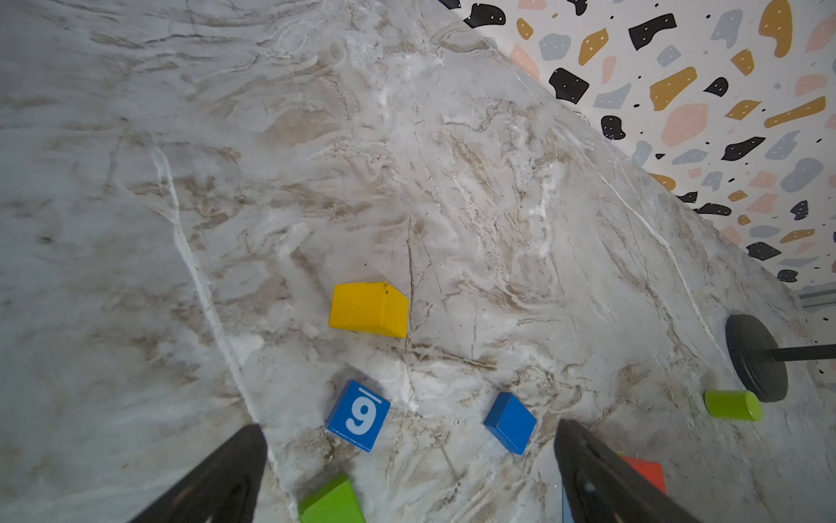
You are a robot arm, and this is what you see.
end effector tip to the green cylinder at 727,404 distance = 444 millimetres
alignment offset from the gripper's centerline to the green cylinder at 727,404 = right: 364 millimetres, down: 186 millimetres
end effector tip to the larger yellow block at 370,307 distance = 110 millimetres
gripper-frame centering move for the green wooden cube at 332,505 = left: 44 millimetres, down: 93 millimetres
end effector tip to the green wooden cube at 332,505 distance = 108 millimetres
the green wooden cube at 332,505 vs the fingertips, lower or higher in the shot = lower
